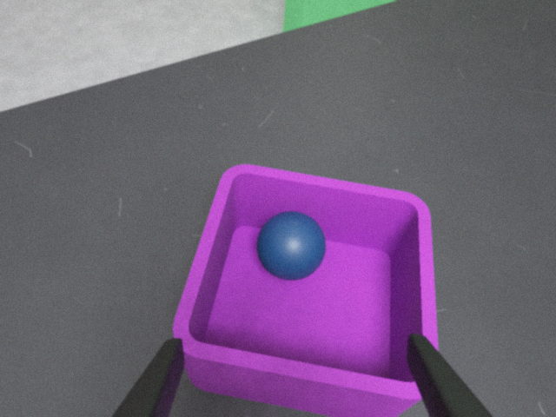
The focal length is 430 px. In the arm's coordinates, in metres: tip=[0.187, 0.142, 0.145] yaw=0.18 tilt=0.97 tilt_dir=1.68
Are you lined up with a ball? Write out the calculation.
Ball: pixel (291, 246)
Going straight down, the gripper lands: below the picture
Offset right in the picture: about 0.015 m
Offset up in the picture: about 0.102 m
Picture right, in the arm's axes = (cos(yaw), sin(yaw)) = (cos(0.18), sin(0.18)) = (0.984, 0.179)
Picture up, in the arm's axes = (-sin(yaw), cos(yaw)) = (-0.179, 0.984)
Move = offset right * picture right + offset up * picture up = 0.015 * (0.984, 0.179) + 0.102 * (-0.179, 0.984) = (-0.003, 0.103) m
Goal = tip + move = (0.187, 0.142) + (-0.003, 0.103) = (0.184, 0.245) m
Distance to move = sqrt((-0.003)^2 + 0.103^2) = 0.103 m
Lined up (within 0.02 m)? 0.103 >= 0.02, so no
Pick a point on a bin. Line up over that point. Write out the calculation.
Bin: pixel (317, 310)
Going straight down, the gripper lands: below the picture
Offset right in the picture: about 0.035 m
Offset up in the picture: about 0.080 m
Picture right, in the arm's axes = (cos(yaw), sin(yaw)) = (cos(0.18), sin(0.18)) = (0.984, 0.179)
Picture up, in the arm's axes = (-sin(yaw), cos(yaw)) = (-0.179, 0.984)
Move = offset right * picture right + offset up * picture up = 0.035 * (0.984, 0.179) + 0.080 * (-0.179, 0.984) = (0.020, 0.085) m
Goal = tip + move = (0.187, 0.142) + (0.020, 0.085) = (0.207, 0.227) m
Distance to move = sqrt(0.020^2 + 0.085^2) = 0.087 m
Lined up already (within 0.02 m)? 0.087 >= 0.02, so no
